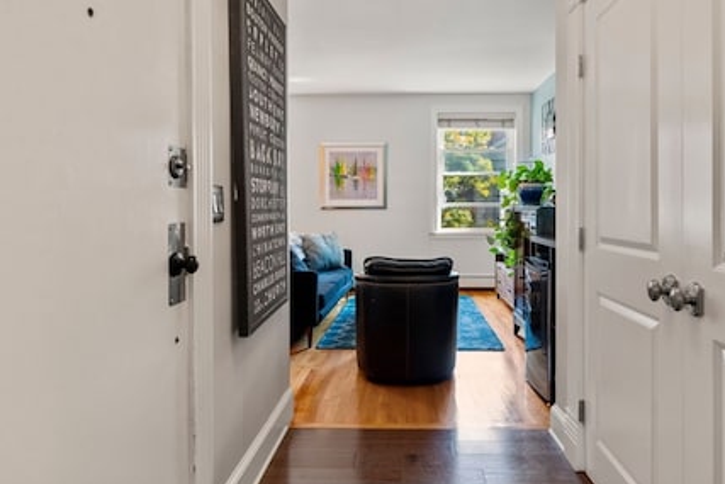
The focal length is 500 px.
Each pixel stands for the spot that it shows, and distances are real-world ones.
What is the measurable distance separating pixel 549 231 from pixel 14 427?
97.0 inches

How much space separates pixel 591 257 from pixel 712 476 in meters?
0.90

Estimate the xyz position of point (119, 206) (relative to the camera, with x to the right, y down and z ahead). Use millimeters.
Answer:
(-511, -80, 1117)

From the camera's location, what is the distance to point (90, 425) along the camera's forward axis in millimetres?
1057

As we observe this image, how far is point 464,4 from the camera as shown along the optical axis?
3393 millimetres

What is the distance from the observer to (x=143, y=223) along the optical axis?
48.1 inches

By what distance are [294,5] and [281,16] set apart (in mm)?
1312

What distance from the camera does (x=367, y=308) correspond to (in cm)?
315

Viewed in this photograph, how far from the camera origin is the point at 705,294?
1.17 meters

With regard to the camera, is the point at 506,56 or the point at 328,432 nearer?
the point at 328,432

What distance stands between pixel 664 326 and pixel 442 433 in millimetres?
1336

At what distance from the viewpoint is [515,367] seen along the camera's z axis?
3.39 meters

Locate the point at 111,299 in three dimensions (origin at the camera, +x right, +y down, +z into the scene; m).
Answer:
(-0.51, 0.11, 1.11)

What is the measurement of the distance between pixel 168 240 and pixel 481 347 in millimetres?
3017

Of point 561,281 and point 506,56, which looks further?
point 506,56

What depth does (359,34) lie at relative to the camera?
161 inches

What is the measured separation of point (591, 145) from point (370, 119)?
473 cm

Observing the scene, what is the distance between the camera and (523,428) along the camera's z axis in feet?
8.08

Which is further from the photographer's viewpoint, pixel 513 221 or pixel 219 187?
pixel 513 221

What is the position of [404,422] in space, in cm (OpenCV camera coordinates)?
(22, 89, 259)

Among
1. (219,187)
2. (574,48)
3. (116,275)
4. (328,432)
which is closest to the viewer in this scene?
(116,275)

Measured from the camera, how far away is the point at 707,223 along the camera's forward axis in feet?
3.76

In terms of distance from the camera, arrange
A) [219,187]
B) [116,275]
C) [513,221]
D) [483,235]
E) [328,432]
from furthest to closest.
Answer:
[483,235] → [513,221] → [328,432] → [219,187] → [116,275]
